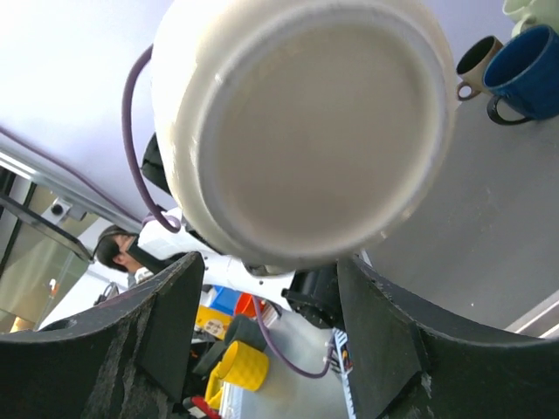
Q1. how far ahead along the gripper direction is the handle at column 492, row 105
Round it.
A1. The handle at column 492, row 105 is 0.31 m ahead.

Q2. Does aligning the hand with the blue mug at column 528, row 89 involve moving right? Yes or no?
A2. yes

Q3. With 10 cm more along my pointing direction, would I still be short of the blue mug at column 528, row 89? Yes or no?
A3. yes

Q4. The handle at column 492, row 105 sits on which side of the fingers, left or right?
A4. Right, judging by the image.

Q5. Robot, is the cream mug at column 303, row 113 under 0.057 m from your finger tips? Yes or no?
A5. no

